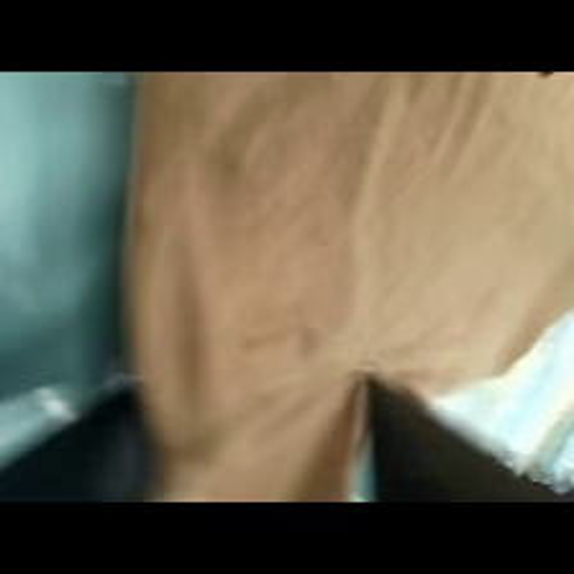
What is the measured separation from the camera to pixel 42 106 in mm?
117

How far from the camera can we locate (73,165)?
127 mm

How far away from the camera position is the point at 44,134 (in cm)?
12.0

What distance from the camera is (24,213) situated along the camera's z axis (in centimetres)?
12.5

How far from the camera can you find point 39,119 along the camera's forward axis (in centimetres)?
11.8

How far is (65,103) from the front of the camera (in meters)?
0.120
